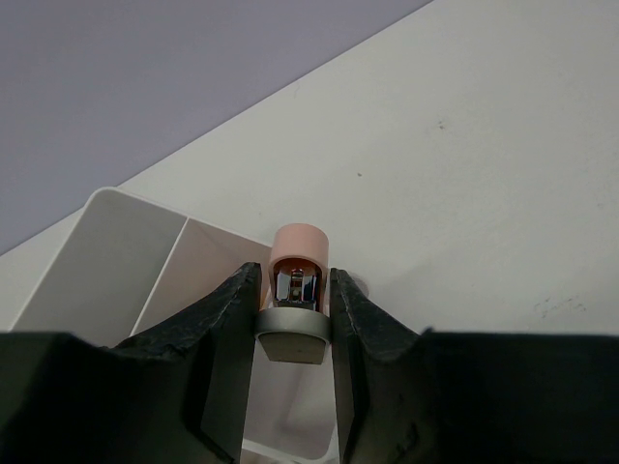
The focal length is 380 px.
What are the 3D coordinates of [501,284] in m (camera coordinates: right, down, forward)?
(0.129, 0.033, 0.253)

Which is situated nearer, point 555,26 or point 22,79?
point 22,79

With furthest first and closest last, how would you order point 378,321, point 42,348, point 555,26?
point 555,26, point 378,321, point 42,348

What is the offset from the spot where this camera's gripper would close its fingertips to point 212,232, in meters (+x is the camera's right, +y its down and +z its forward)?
(-0.047, -0.018, 0.060)

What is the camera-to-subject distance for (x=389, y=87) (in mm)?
360

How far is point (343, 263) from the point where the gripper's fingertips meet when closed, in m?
0.146

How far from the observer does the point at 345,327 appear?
93 millimetres

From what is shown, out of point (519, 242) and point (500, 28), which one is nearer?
point (519, 242)

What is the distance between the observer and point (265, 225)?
327 millimetres

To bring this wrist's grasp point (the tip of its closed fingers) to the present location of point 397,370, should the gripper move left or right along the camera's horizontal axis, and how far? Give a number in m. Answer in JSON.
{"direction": "right", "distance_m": 0.016}

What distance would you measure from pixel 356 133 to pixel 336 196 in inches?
2.67

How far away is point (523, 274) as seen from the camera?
253 mm

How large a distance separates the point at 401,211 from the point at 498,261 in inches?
3.09

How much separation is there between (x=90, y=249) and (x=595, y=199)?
0.323 m

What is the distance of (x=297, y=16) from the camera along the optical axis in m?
0.348

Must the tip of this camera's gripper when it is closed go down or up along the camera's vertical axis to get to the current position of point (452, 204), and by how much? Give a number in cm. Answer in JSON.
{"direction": "up", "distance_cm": 4.0}

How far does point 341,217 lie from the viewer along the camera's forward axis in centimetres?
31.1

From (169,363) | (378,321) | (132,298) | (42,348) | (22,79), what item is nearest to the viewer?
(42,348)

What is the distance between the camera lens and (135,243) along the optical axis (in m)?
0.215

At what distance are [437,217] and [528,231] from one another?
0.204ft

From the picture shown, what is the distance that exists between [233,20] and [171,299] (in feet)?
0.828

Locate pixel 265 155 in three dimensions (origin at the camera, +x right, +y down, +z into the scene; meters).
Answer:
(-0.042, -0.077, 0.363)

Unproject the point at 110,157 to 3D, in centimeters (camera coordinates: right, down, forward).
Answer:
(-19.6, -7.7, 37.1)

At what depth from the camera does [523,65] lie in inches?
12.96

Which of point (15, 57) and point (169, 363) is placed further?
point (15, 57)

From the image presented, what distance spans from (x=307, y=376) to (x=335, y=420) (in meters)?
0.034

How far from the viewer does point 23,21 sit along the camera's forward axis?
0.862ft
